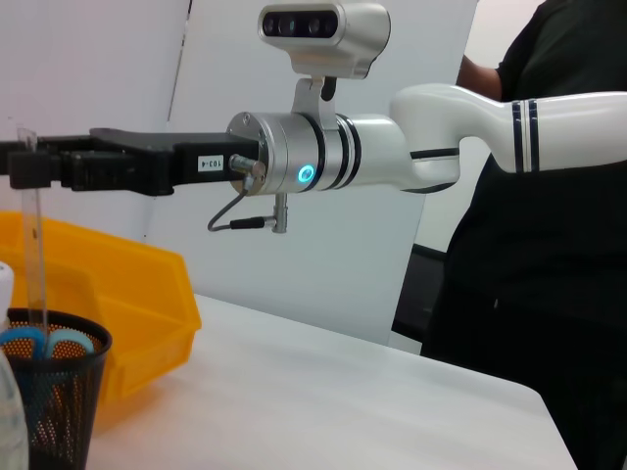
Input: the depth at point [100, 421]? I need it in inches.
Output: Around 18.4 inches.
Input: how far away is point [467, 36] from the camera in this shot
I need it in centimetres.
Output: 83.9 centimetres.
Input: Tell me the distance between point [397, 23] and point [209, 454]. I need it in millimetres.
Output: ~634 millimetres
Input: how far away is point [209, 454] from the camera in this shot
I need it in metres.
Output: That's 0.453 metres.
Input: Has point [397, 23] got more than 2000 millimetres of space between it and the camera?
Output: No
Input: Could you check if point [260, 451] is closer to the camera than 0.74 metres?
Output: Yes
